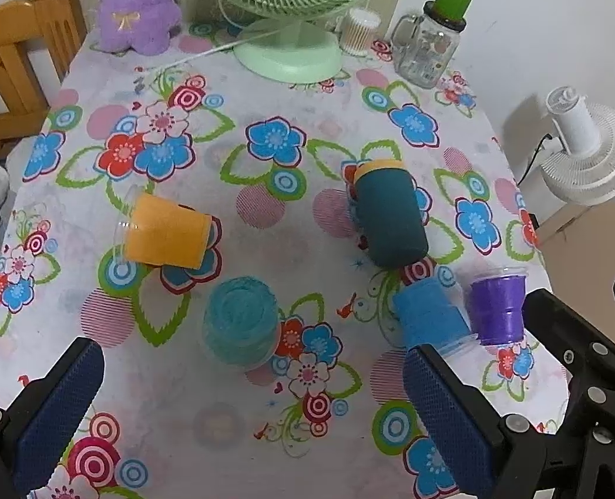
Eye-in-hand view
> Identify the one closer to the camera: the spot at pixel (147,37) or the spot at pixel (513,87).
The nearer one is the spot at pixel (147,37).
> Give a pixel on an orange cup, and its distance along the optical axis in cm. If it isn't there, say "unknown".
(168,231), 29.7 centimetres
> Looking at this photo, is the desk @ (189,110) or the spot at pixel (374,464) farther from where the picture was taken? If it isn't there, say "unknown".
The desk @ (189,110) sits farther back.
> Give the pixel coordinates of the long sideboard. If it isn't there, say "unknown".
unknown
> Find the distance between the spot at pixel (319,260) and the spot at pixel (544,359). Measure in cm.
My estimate is 33.9 centimetres.
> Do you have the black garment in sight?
No
> Please tell me whether the spot at pixel (555,235) or the teal cup @ (242,322) is farther from the camera. If it isn't there, say "unknown".
The spot at pixel (555,235) lies farther out.
